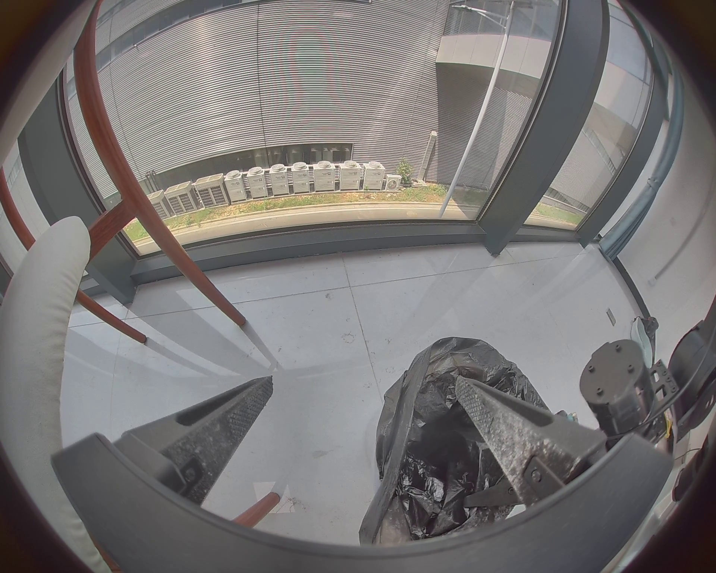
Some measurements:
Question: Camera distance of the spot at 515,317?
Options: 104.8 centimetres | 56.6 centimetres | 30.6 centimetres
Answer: 56.6 centimetres

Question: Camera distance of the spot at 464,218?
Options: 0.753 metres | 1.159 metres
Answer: 0.753 metres

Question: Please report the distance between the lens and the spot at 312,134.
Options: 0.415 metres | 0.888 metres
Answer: 0.415 metres

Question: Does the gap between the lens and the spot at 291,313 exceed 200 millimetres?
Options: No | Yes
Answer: Yes

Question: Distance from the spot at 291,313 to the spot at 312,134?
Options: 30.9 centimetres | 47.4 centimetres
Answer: 47.4 centimetres

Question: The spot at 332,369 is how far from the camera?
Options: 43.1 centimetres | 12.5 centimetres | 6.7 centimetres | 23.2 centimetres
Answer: 43.1 centimetres

